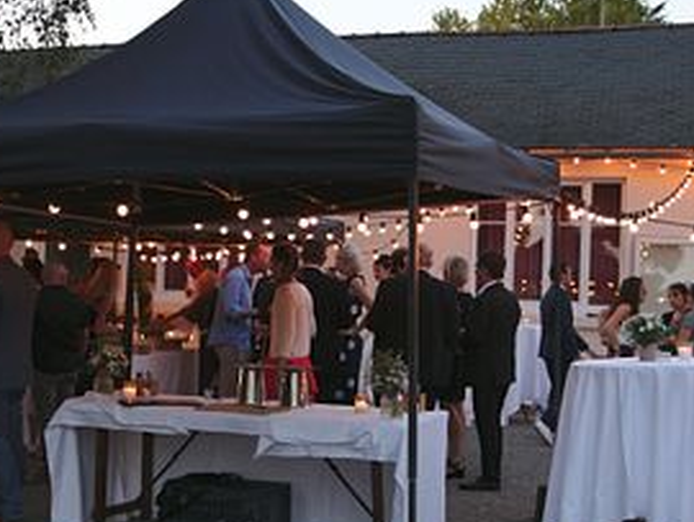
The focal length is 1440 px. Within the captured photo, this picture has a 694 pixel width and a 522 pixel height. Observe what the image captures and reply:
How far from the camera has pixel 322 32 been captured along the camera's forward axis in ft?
30.6

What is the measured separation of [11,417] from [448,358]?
3.83m

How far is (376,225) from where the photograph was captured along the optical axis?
71.3 ft

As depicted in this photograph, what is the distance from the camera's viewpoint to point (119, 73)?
8267mm

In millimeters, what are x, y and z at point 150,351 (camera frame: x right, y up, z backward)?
(-1763, -807, -12823)

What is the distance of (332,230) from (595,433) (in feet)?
33.6

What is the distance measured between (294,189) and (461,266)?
5.75 feet

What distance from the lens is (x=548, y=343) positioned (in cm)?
1369

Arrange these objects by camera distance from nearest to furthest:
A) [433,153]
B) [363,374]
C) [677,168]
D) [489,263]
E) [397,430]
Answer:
[433,153]
[397,430]
[489,263]
[363,374]
[677,168]

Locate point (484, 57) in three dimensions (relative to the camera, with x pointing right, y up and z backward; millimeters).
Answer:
(2270, 3383, -24558)

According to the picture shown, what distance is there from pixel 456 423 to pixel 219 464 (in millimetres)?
3481

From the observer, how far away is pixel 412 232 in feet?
22.1

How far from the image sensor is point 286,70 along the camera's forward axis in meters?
7.80

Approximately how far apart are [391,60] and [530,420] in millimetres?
9064

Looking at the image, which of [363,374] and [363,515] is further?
[363,374]

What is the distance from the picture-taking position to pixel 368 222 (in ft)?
71.1

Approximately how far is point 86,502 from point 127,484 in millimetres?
384

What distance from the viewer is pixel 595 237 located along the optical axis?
20510mm

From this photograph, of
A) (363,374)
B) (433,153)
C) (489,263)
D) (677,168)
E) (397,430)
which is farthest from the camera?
(677,168)

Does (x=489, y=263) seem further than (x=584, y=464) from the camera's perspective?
Yes

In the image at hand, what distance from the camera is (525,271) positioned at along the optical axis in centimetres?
2083

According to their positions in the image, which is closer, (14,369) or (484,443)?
(14,369)

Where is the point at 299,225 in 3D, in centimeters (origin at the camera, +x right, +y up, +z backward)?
(-56, 41, -1675)
